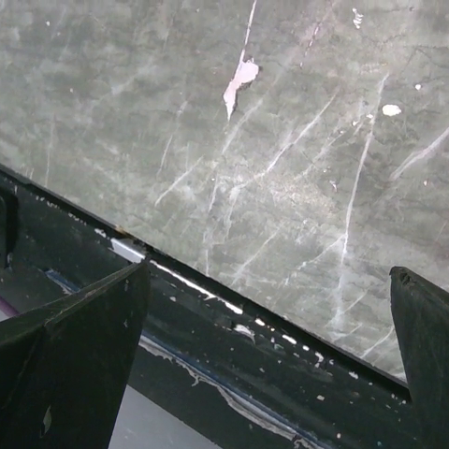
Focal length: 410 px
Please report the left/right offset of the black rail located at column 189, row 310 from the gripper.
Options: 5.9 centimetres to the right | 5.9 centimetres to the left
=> 5.9 centimetres to the left
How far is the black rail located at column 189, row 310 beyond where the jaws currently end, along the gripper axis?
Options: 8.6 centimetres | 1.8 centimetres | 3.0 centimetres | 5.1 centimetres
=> 5.1 centimetres
